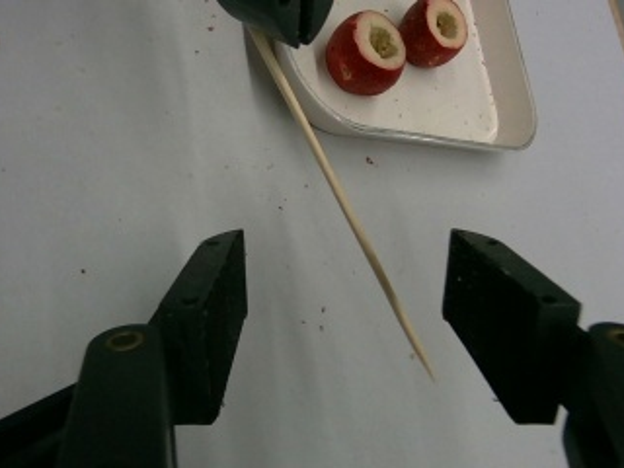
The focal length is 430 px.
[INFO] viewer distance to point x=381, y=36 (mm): 166
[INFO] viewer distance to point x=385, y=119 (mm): 181
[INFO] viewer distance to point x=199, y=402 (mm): 67
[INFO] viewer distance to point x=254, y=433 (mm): 125
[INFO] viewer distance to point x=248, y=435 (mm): 124
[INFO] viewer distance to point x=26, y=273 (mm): 103
